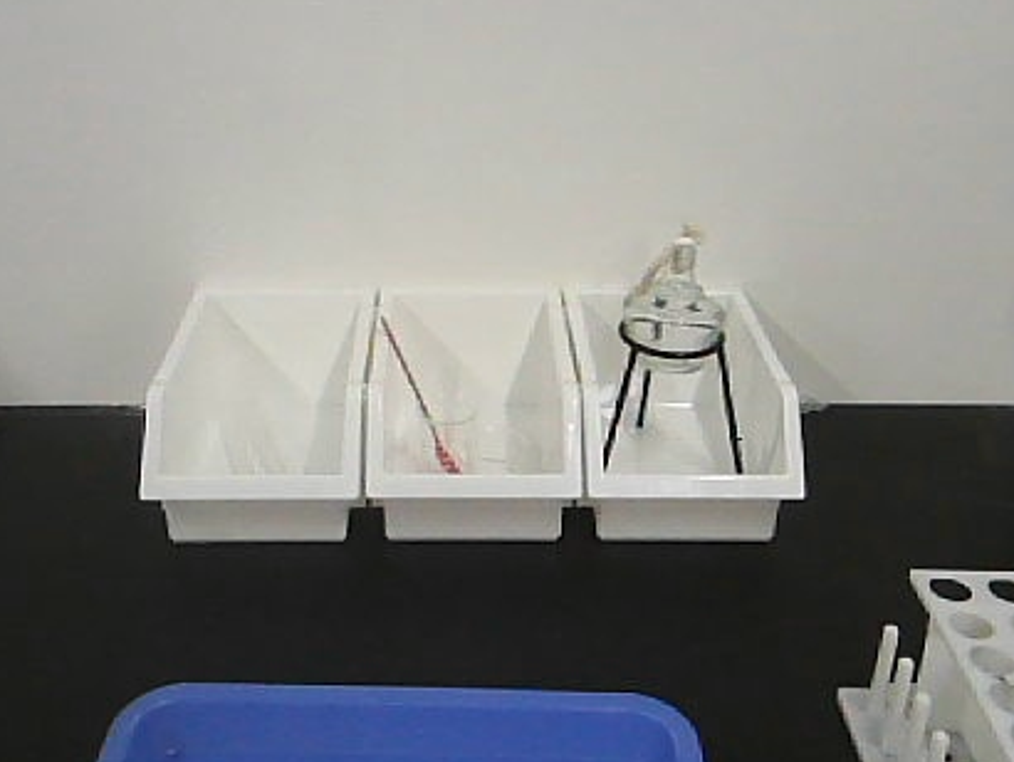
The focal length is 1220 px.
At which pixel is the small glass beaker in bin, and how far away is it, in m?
(448, 444), 0.992 m
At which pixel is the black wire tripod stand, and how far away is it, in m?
(634, 352), 1.041 m
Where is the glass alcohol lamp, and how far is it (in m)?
(673, 340), 0.948 m
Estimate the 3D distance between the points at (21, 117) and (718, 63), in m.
0.564
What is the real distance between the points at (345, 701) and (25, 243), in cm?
53.0
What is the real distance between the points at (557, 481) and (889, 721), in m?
0.265
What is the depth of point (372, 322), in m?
1.003
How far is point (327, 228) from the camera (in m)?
1.020
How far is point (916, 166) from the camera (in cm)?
101.3
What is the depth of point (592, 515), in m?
0.889
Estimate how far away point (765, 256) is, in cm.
102.7
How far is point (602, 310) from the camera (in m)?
1.038
